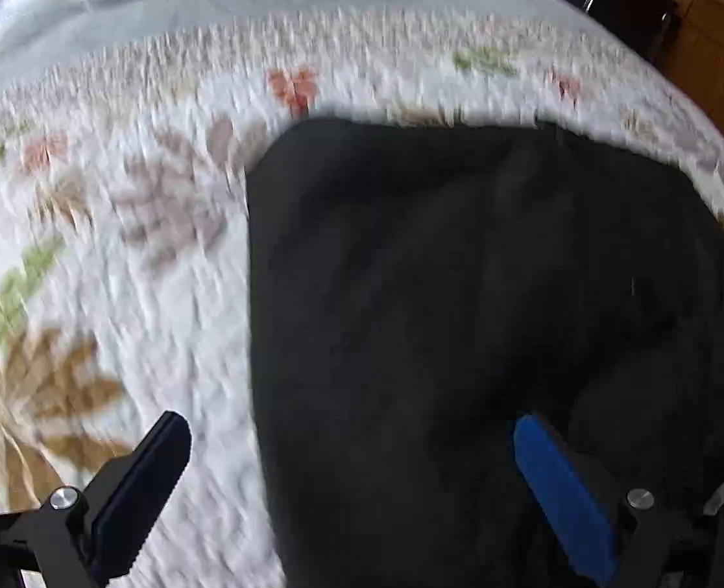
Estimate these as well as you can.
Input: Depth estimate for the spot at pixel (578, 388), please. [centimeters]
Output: 14.0cm
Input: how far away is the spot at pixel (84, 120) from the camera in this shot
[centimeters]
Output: 32.9cm
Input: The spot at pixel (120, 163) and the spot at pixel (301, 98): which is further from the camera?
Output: the spot at pixel (301, 98)
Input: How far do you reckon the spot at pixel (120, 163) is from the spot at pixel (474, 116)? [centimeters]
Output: 32.2cm
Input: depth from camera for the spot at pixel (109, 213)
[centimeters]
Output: 25.8cm
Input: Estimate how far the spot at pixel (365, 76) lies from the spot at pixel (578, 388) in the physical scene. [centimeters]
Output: 36.3cm
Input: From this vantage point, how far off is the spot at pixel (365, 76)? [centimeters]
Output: 37.4cm
